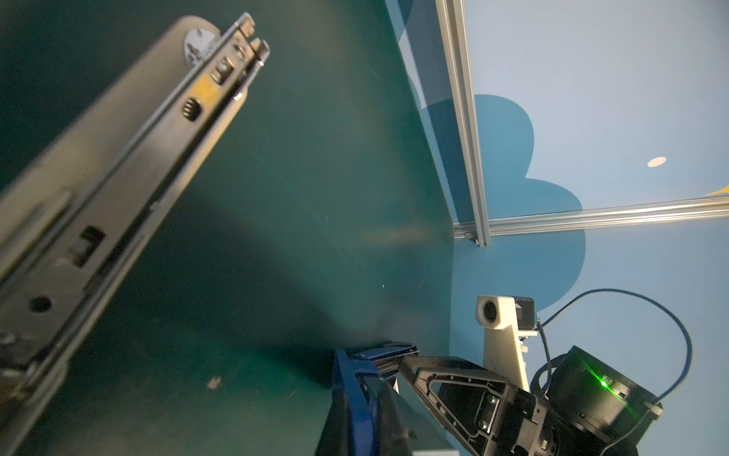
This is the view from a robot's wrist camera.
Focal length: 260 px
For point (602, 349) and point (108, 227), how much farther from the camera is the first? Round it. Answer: 19 inches
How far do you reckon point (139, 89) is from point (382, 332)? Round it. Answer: 10 inches
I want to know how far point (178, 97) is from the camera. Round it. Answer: 4 inches
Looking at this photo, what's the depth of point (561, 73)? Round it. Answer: 16 inches
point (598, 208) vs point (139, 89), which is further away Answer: point (598, 208)
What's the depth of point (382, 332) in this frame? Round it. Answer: 12 inches
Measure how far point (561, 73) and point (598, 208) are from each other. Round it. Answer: 15 inches
